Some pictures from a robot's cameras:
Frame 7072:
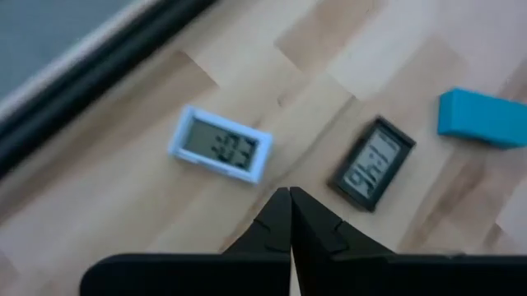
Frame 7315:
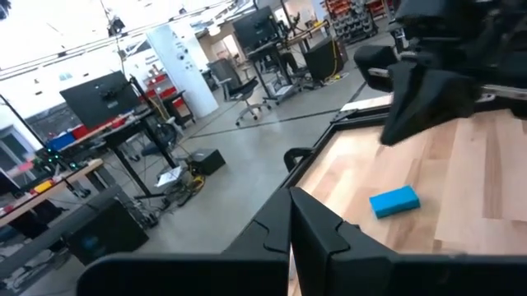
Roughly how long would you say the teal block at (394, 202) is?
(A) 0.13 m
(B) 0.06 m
B
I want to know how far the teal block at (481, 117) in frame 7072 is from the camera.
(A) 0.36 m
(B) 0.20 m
B
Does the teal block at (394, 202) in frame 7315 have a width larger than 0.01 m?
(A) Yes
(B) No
A
